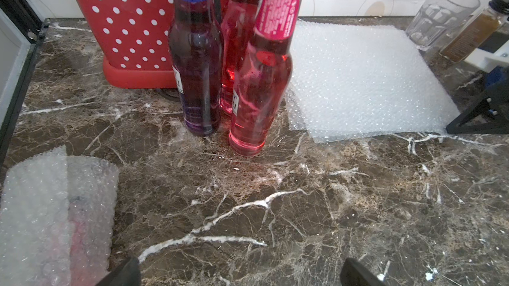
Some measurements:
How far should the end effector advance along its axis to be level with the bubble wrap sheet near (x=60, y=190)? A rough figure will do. Roughly 9 centimeters.
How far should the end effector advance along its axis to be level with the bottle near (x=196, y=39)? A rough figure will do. Roughly 14 centimeters.
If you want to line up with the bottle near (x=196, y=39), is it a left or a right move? My answer: left.
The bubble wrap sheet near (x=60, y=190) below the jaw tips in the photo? No.
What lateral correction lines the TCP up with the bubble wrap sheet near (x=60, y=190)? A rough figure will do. Should be 17 centimeters to the left.
